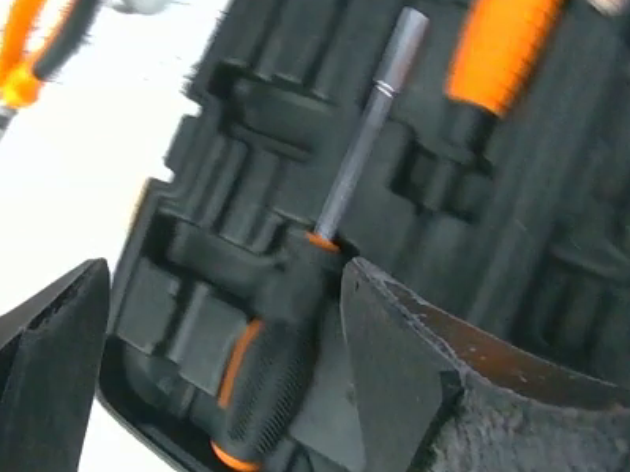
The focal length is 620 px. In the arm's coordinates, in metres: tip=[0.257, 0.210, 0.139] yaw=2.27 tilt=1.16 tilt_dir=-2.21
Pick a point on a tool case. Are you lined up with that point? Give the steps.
Tool case: at (577, 243)
Going straight down, the gripper lands at: (374, 302)
Offset right in the image ≈ 0.078 m
Offset up in the image ≈ 0.015 m
Image right, in the arm's axes = (cos(yaw), sin(yaw)) = (cos(2.27), sin(2.27)) = (-0.644, 0.765)
Image up, in the arm's axes = (-sin(yaw), cos(yaw)) = (-0.765, -0.644)
Move = offset right × image right + offset up × image up = 0.078 × (-0.644, 0.765) + 0.015 × (-0.765, -0.644) = (-0.062, 0.050) m
New position = tip + move = (0.257, 0.210) + (-0.062, 0.050) = (0.195, 0.260) m
Distance to move = √((-0.062)² + 0.050²) = 0.080 m
Lined up (within 0.02 m)? 0.080 ≥ 0.02, so no
